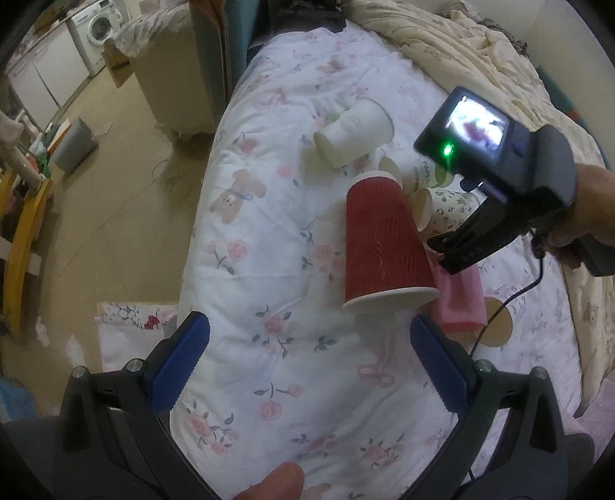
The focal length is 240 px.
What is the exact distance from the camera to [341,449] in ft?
0.587

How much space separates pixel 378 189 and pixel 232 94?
0.306 meters

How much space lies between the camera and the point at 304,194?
259 mm

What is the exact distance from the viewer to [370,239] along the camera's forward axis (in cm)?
19.2

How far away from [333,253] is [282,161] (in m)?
0.121

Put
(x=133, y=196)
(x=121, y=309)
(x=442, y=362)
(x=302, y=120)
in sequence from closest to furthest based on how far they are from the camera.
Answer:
(x=442, y=362)
(x=302, y=120)
(x=121, y=309)
(x=133, y=196)

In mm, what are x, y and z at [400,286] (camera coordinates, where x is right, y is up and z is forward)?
(67, -29, 162)

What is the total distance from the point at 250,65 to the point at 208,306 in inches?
15.45

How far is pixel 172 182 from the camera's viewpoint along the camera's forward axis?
0.765 meters

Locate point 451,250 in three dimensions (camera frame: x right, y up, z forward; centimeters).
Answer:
(12.5, -0.3, 18.1)

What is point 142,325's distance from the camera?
0.458 meters

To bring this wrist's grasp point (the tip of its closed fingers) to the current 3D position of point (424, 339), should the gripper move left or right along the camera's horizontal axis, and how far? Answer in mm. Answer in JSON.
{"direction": "right", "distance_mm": 53}

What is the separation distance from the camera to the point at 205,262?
0.709 ft

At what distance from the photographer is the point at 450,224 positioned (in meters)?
0.230

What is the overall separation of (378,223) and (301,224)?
0.283 ft

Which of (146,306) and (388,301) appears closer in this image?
(388,301)

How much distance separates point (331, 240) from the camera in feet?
0.829

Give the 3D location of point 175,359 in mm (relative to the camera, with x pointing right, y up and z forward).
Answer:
(-52, -44, 74)

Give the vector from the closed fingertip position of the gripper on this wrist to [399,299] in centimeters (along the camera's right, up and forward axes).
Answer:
(7.4, -0.8, 4.9)

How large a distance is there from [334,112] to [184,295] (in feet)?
1.061

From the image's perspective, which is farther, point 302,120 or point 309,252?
point 302,120

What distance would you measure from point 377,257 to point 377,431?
0.623 feet

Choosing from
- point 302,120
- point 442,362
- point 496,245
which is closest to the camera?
point 442,362

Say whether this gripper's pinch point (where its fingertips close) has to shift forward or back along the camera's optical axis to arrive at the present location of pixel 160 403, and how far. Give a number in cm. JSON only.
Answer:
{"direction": "back", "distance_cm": 7.3}

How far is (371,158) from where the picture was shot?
294 mm

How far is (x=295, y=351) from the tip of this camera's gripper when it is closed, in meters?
0.107

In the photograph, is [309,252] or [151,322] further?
[151,322]
